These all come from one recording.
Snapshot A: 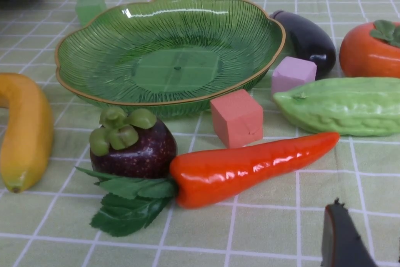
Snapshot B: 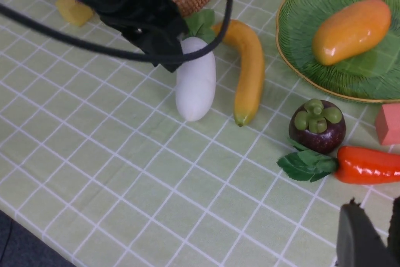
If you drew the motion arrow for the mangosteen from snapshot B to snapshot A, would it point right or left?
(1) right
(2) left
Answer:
2
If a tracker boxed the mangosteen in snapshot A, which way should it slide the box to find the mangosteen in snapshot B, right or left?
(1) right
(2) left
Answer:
1
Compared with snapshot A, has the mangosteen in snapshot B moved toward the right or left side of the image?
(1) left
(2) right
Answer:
2
